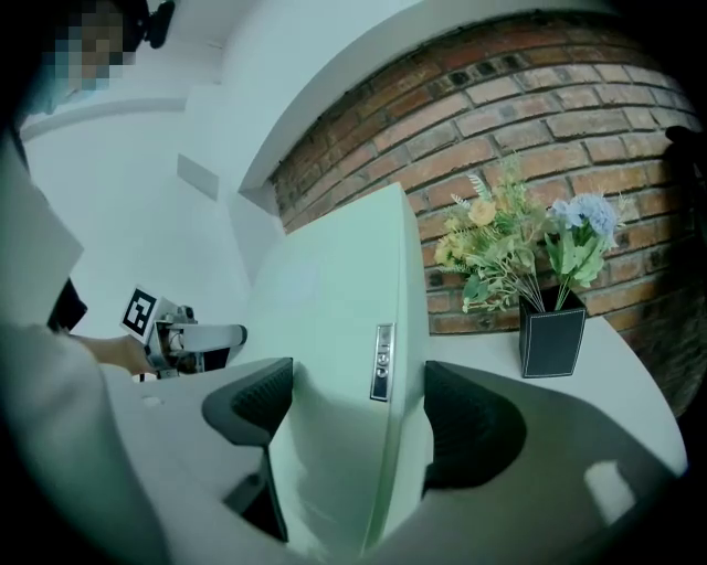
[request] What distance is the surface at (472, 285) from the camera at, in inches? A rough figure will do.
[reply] approx. 10 in
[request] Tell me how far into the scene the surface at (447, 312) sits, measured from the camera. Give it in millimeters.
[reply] approx. 362 mm
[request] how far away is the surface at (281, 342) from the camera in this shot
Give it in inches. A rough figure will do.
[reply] approx. 4 in
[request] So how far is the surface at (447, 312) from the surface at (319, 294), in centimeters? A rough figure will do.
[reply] approx. 36 cm
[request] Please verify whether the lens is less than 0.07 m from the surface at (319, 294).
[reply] no
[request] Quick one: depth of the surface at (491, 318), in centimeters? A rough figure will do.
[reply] approx. 30 cm
